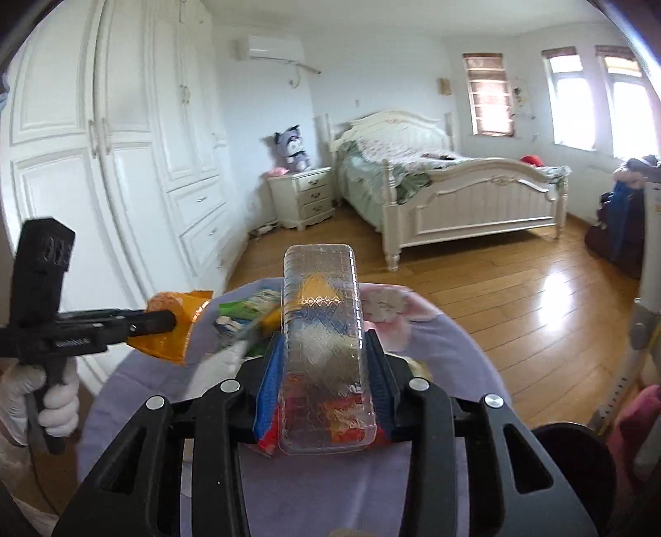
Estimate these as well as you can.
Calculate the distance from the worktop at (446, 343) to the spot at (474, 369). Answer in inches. approximately 2.1 in
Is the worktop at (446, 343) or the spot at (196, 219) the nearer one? the worktop at (446, 343)
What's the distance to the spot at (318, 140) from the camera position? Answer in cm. approximately 305.2 cm
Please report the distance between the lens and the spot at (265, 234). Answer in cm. approximately 275.2 cm
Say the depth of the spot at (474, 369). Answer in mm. approximately 236 mm
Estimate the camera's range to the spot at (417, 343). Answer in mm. approximately 297 mm
